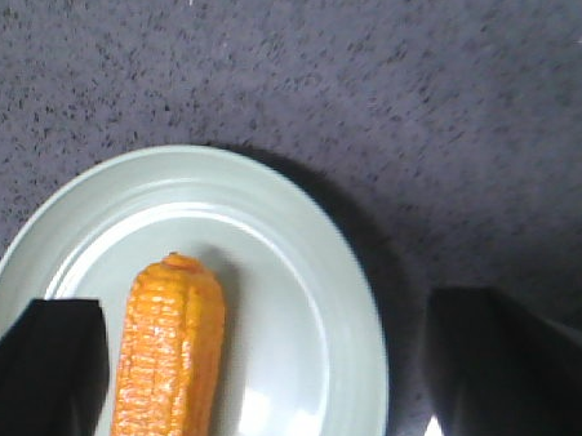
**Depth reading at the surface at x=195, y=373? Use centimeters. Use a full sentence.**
The depth of the surface at x=195, y=373 is 26.4 centimetres.

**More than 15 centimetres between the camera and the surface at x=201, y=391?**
Yes

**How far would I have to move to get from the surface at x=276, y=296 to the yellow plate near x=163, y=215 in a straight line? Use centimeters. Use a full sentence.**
I can't find the yellow plate in this picture.

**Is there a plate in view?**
Yes

